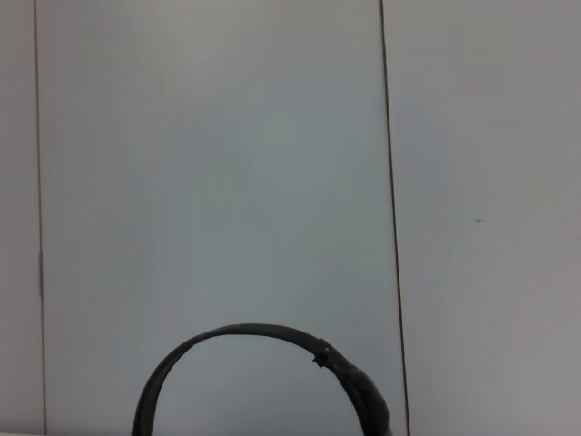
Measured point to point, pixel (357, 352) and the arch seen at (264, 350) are 0.09 meters apart.
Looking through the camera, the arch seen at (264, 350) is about 0.56 meters away.
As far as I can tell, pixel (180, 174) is 0.58 meters from the camera.
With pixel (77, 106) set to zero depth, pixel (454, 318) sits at -0.10 meters.
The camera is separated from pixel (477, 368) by 0.50 meters.
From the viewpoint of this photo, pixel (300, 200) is 0.55 meters away.
